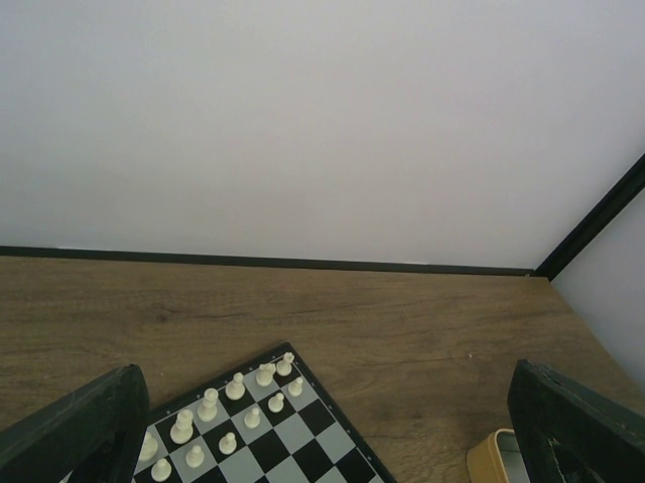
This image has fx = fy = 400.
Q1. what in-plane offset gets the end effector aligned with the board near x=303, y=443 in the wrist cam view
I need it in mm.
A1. 24 left, then 279 down

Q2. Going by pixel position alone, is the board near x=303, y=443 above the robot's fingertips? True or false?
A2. false

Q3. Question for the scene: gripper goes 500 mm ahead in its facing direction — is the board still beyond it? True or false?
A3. false

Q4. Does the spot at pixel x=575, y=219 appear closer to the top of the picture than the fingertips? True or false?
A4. true

